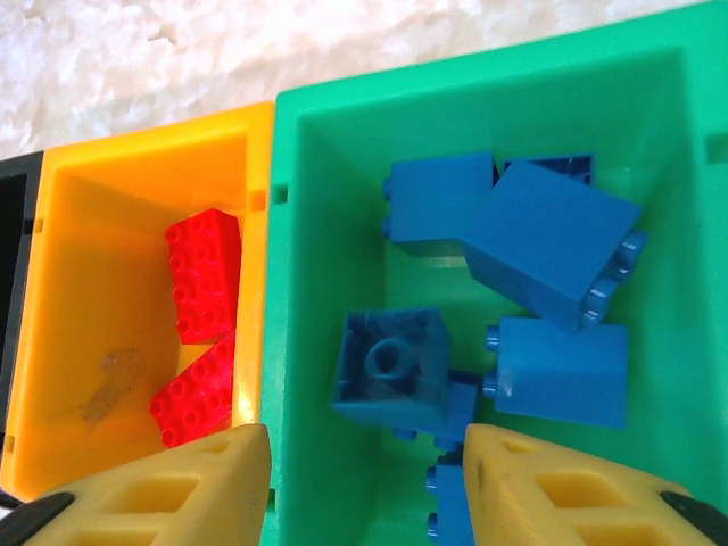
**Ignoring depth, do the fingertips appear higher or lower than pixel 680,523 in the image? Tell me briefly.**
In the image, the fingertips appear higher than pixel 680,523.

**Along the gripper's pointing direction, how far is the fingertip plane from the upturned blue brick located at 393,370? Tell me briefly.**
Approx. 43 mm.

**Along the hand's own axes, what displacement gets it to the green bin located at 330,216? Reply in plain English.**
12 mm to the left, 25 mm up and 78 mm forward to reach the green bin located at 330,216.

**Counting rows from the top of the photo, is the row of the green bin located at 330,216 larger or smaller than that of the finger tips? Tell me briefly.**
The row number is smaller for the green bin located at 330,216.

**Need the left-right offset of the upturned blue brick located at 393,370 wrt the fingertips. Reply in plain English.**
Roughly 8 mm to the right for the upturned blue brick located at 393,370.

